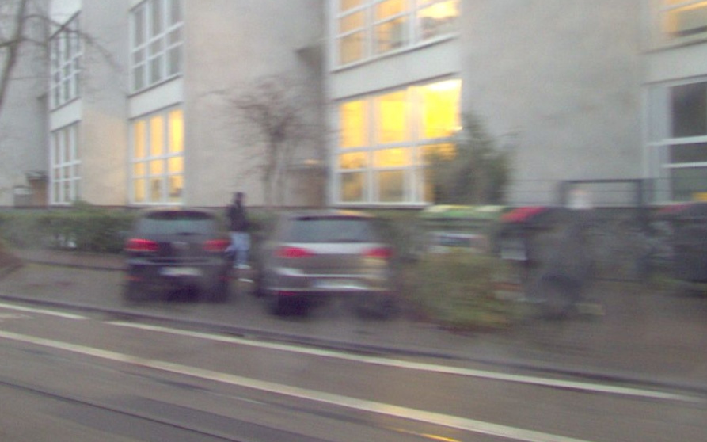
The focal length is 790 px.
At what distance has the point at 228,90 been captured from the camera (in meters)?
22.5

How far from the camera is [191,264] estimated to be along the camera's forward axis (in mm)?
11757

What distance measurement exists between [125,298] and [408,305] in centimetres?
427

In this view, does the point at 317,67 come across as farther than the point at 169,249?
Yes

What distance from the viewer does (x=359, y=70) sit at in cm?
2134

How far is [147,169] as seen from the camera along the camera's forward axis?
24.9 meters

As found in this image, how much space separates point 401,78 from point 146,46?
378 inches

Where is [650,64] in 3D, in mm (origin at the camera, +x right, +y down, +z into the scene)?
(7033, -3721, 20728)

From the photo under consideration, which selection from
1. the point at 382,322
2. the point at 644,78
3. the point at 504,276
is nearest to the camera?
the point at 504,276

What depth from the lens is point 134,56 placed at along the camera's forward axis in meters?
26.3

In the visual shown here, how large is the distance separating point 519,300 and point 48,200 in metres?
25.3

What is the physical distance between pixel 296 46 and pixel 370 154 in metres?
4.71

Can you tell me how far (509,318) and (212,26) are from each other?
15.0 metres

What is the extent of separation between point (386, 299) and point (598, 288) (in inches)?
101

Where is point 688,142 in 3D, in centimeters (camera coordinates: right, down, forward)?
(760, -180, 2007)

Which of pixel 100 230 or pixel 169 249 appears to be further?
pixel 100 230

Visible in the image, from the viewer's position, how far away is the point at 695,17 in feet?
66.1

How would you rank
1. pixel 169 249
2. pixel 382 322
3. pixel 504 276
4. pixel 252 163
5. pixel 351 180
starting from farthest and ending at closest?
pixel 351 180
pixel 252 163
pixel 169 249
pixel 382 322
pixel 504 276

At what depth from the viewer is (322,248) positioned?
10.5 m

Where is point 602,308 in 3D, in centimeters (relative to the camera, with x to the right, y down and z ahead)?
(301, 104, 1068)

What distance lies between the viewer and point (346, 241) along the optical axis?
10.5m

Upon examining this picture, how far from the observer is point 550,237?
1055 centimetres
